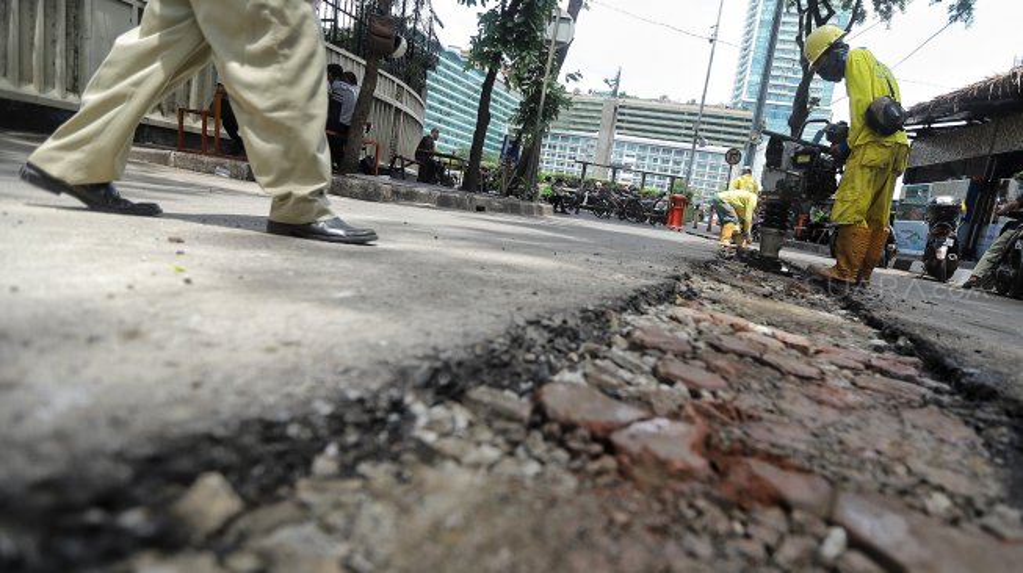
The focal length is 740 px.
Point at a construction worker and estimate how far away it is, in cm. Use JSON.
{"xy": [860, 154], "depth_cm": 470.7}
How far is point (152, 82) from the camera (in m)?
2.73
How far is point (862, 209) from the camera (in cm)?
475.2
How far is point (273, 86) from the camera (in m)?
2.62
